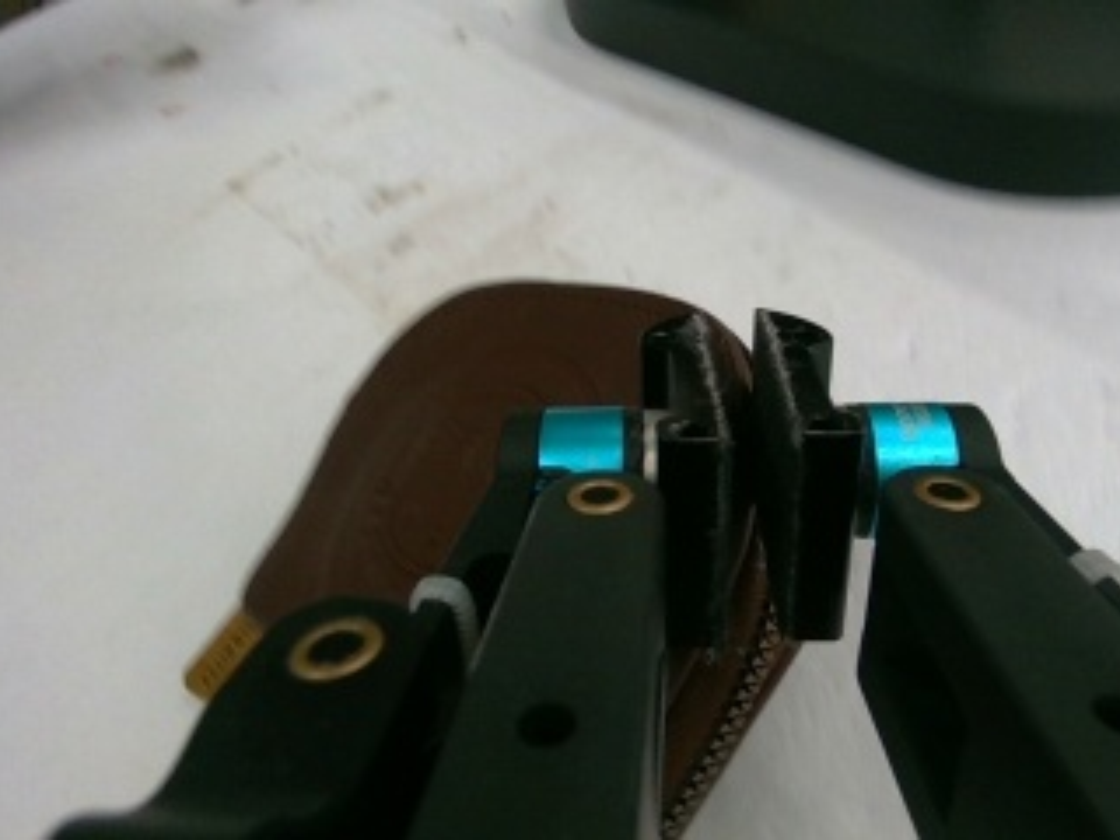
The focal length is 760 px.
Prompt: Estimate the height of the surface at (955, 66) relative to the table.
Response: 0 millimetres

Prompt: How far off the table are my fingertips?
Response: 48 millimetres

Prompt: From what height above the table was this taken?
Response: 143 millimetres

